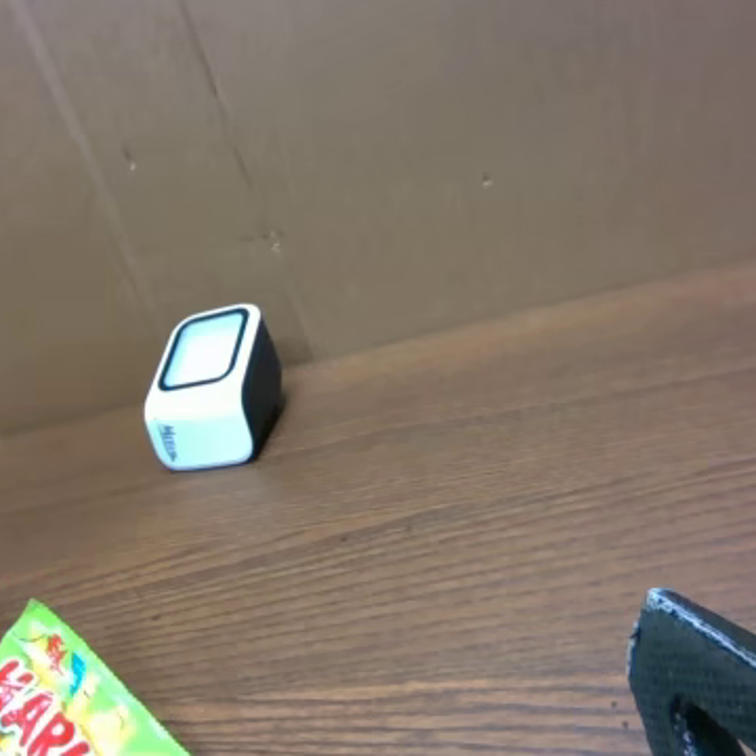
Drag the white barcode scanner near (213,400) horizontally toward the nearest side edge of the frame. Which of its sides is at the back, right or left? right
Shove the pale green packet near (49,706) toward the white barcode scanner near (213,400): does it go right or left in this picture? right
If you set aside whichever of the pale green packet near (49,706) and the white barcode scanner near (213,400) is farther from the camera, is the white barcode scanner near (213,400) what remains? no
Pushing it toward the image centre, which direction does the pale green packet near (49,706) go: right or left? right
Reading the image line by line, starting at the top like a page of text, which of the white barcode scanner near (213,400) or the pale green packet near (49,706) comes later? the pale green packet
With depth measured from the camera, does `depth(the white barcode scanner near (213,400)) > depth(the pale green packet near (49,706))` hold? yes
